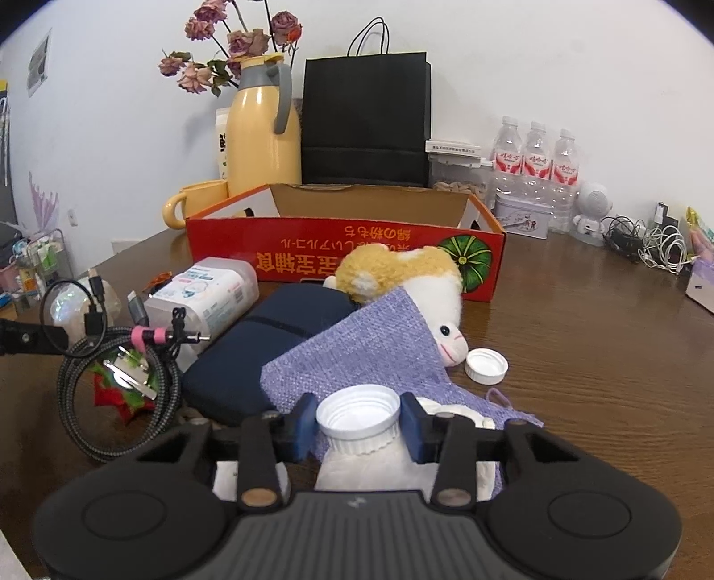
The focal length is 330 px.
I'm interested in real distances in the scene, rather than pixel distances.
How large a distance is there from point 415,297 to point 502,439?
14.2 centimetres

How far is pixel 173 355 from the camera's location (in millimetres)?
179

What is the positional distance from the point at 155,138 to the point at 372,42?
744 mm

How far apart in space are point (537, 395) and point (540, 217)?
455mm

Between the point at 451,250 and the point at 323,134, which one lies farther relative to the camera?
the point at 323,134

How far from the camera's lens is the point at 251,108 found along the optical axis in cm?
46.0

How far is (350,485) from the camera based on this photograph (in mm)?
132

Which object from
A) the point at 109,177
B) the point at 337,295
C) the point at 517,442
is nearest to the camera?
the point at 517,442

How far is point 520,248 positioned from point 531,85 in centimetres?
39.7

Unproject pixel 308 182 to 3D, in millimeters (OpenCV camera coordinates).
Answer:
(-104, -292, 646)

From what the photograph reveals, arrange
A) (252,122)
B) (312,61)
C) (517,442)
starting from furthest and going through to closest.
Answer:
(312,61), (252,122), (517,442)

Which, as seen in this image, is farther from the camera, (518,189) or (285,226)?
(518,189)

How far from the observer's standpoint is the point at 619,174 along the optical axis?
1.686ft

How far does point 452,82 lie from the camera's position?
550 millimetres

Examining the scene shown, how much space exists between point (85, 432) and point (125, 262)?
0.358m

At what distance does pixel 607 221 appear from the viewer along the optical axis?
1.788ft

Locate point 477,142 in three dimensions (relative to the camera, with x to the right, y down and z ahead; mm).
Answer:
(256, -385, 605)

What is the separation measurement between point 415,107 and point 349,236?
0.390 meters

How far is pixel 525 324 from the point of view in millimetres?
281

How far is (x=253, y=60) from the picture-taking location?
0.424 meters

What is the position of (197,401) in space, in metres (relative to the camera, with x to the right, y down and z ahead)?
(-0.091, 0.045, 0.169)

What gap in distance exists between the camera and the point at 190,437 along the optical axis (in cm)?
7.7

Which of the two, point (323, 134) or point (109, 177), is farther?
point (109, 177)
